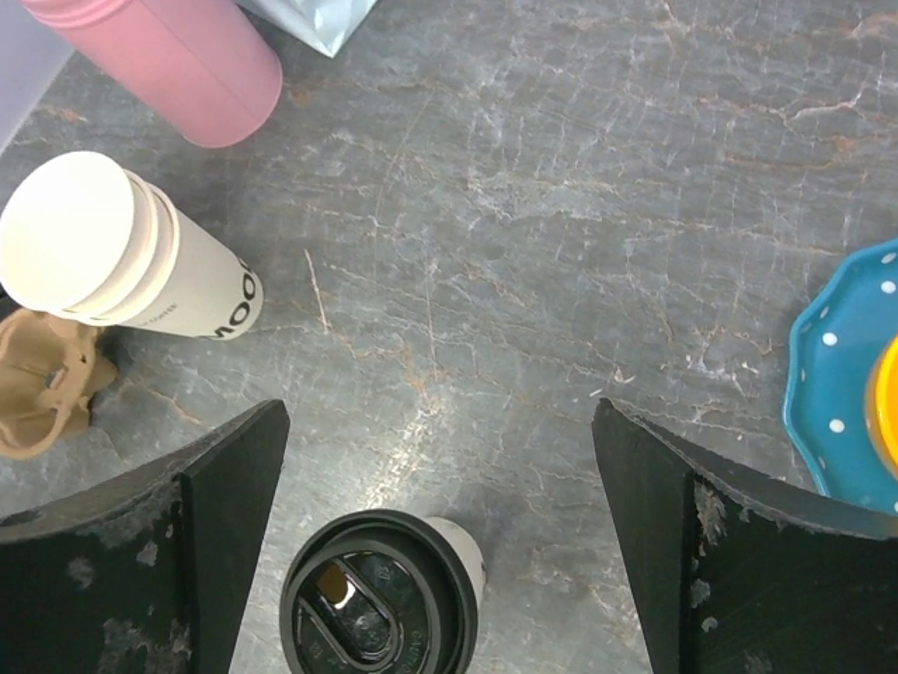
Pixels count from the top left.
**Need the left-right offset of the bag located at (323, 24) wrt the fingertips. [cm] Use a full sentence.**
The left/right gap between the gripper fingers and the bag located at (323, 24) measures 9 cm to the left.

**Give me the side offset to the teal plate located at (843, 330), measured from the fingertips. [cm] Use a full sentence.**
To be in line with the teal plate located at (843, 330), the fingertips should slide 23 cm to the right.

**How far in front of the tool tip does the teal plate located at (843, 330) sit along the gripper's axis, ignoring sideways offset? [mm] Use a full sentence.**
The gripper's remaining advance to be level with the teal plate located at (843, 330) is 119 mm.

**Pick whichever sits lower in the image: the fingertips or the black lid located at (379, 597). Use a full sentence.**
In the image, the black lid located at (379, 597) appears lower than the fingertips.

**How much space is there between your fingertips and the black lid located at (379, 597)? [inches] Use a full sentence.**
The black lid located at (379, 597) lies roughly 5 in from the fingertips.

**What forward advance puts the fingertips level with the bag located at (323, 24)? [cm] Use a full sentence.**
The fingertips would draw even with the bag located at (323, 24) after a forward move of 38 cm.

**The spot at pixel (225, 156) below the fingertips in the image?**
No.

